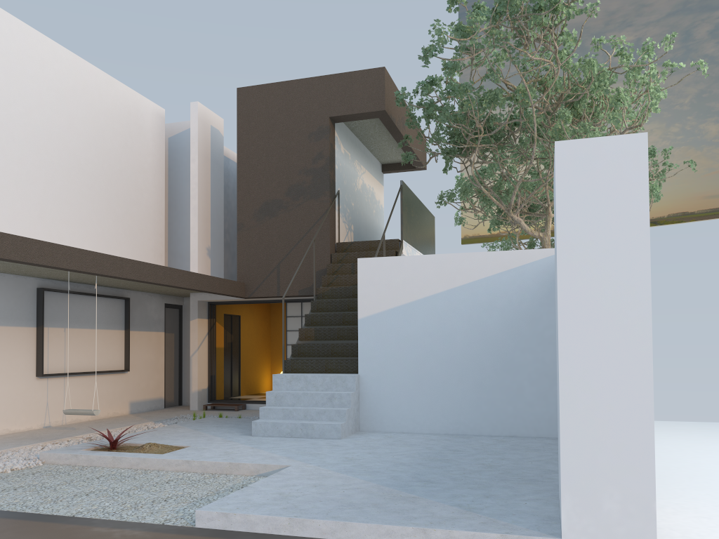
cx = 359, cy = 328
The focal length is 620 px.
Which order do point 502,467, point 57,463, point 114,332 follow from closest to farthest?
1. point 502,467
2. point 57,463
3. point 114,332

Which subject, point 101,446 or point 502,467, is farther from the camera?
point 101,446

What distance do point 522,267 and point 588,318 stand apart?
4.14 m

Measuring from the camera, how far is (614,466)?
11.1ft

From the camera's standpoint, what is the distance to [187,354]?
41.0 feet

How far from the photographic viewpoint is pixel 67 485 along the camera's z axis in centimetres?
545

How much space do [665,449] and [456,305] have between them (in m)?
5.81

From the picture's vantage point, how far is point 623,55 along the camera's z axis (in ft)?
26.5

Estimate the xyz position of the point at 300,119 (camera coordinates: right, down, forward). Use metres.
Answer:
(-1.01, -3.60, 10.70)

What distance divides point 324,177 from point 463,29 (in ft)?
13.5

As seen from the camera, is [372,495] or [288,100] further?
[288,100]

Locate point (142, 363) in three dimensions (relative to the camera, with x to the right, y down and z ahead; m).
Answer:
(-3.94, 0.65, 11.25)

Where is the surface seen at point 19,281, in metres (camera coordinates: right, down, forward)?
(-4.76, -0.66, 8.67)

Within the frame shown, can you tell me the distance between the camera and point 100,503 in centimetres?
479

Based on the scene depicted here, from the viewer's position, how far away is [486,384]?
7.56 m

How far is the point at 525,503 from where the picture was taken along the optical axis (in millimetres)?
4248

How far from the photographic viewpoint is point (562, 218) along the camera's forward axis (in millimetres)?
3510

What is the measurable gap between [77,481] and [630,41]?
20.7 meters

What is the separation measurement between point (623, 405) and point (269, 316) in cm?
1169

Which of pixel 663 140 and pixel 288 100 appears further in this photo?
pixel 663 140

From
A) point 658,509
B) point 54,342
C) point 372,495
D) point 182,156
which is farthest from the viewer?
point 182,156

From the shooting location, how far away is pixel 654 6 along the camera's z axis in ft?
62.9

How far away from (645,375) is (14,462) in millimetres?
5993
